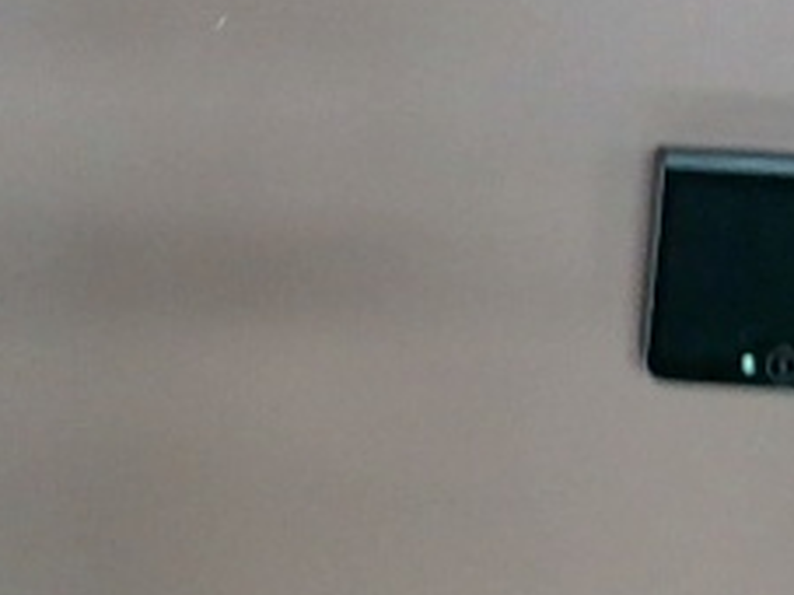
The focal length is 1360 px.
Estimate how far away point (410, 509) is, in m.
0.503
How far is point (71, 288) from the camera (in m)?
0.490
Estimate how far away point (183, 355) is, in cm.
49.4
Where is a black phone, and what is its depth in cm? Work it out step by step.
Location: (760, 232)
Endpoints: (749, 382), (765, 152)
Span in the image = √((765 − 749)² + (382 − 152)²) = 231 px
Physical span ≈ 8.3 cm
Distance = focal length × physical span ÷ span in the image = 1360 × 8.3 ÷ 231 = 48.9 cm
